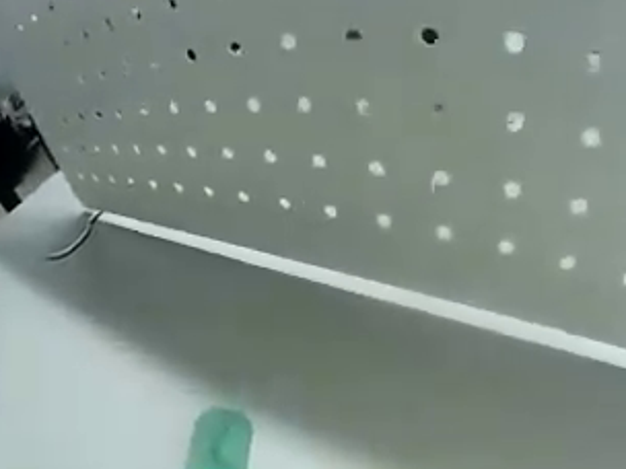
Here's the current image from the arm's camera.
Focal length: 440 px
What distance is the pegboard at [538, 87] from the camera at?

about 11 centimeters

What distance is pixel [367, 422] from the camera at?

about 17 centimeters

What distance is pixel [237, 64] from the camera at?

about 16 centimeters

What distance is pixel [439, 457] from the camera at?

about 15 centimeters

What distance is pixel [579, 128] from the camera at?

about 11 centimeters

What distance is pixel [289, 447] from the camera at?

about 16 centimeters

